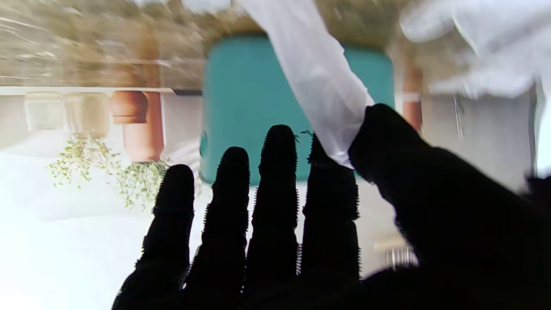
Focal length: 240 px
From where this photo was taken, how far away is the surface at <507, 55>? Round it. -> 0.30 m.
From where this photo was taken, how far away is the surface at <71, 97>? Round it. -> 0.49 m.
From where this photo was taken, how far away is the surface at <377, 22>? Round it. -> 0.21 m.
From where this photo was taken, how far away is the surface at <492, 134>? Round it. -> 0.79 m.
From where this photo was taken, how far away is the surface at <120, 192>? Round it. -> 0.54 m.
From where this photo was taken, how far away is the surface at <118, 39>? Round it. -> 0.24 m.
